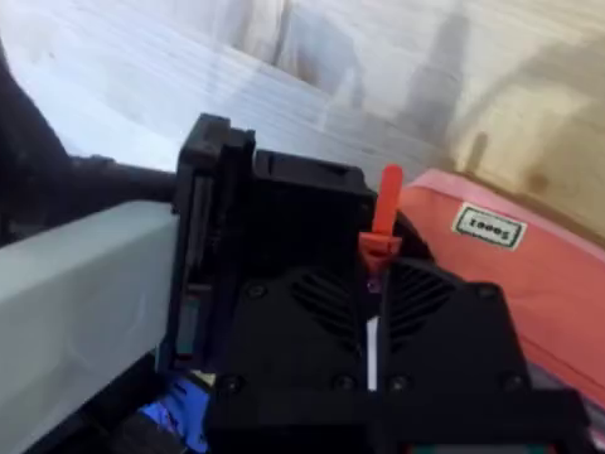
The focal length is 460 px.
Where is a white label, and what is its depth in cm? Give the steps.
Location: (487, 225)
Opposite edges: (456, 215), (522, 238)
Size in the image = √((522 − 456)² + (238 − 215)²) = 70 px
Real size ≈ 3.8 cm
Depth = focal length × real size ÷ size in the image = 460 × 3.8 ÷ 70 = 25.0 cm
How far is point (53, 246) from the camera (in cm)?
13.1
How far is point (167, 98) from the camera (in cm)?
37.4
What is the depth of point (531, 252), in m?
0.251
